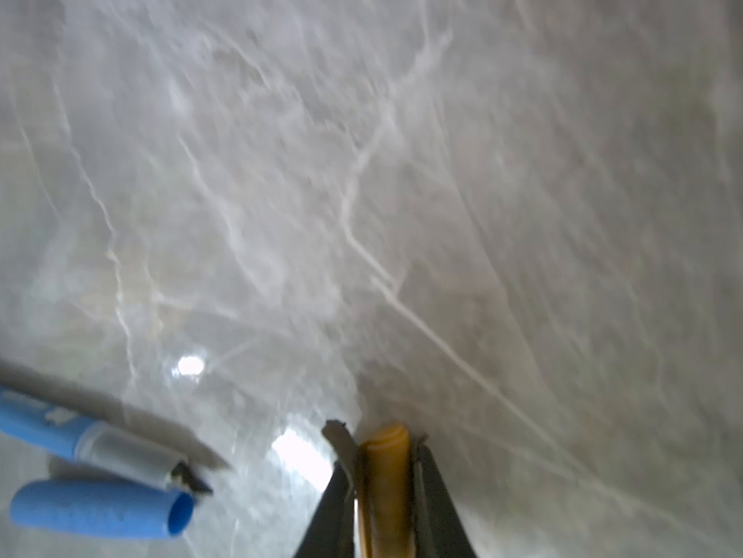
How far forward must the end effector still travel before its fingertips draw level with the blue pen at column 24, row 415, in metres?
0.015 metres

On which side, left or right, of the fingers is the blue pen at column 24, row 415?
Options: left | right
left

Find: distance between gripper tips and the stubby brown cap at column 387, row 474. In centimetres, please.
0.5 centimetres

